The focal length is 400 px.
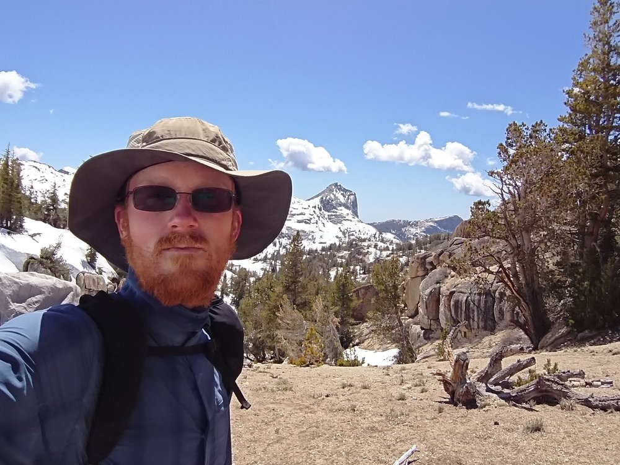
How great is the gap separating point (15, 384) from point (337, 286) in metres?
32.8

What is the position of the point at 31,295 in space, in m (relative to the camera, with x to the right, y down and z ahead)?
(-10.72, 2.43, 15.25)

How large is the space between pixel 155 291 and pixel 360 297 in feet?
136

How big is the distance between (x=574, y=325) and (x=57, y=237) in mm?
47964

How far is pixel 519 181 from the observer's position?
1337 centimetres

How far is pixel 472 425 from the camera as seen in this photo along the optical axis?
17.8 feet

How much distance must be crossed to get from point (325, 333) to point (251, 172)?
61.7ft

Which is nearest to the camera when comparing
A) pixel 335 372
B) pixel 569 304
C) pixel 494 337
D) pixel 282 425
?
pixel 282 425

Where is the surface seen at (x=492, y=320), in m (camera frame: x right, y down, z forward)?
(9.09, 4.40, 19.69)

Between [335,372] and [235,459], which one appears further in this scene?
[335,372]

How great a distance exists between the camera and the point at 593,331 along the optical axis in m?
12.6

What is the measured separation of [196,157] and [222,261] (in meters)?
0.36

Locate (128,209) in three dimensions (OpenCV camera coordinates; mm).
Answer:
(-615, -79, 1337)

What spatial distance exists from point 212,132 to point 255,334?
24950mm

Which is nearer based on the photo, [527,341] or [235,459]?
[235,459]

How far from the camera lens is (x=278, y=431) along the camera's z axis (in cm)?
601

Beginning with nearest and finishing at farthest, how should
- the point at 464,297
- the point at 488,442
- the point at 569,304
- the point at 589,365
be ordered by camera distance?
1. the point at 488,442
2. the point at 589,365
3. the point at 569,304
4. the point at 464,297

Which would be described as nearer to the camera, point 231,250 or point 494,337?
point 231,250

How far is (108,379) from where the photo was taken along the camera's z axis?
0.95 meters

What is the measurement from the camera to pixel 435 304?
2523 cm

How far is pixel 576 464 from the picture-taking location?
421cm

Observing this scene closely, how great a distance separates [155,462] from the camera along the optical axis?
1028 millimetres

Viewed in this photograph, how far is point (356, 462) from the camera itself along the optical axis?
482cm
